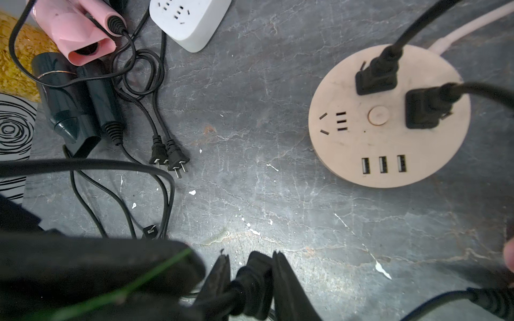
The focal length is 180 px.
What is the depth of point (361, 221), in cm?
17.1
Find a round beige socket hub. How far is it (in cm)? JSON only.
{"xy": [375, 153], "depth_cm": 14.5}
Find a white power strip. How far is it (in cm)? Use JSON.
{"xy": [188, 19], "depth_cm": 21.9}
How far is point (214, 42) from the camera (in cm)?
24.0
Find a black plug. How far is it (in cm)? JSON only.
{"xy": [159, 156], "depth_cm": 24.2}
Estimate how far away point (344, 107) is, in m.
0.155
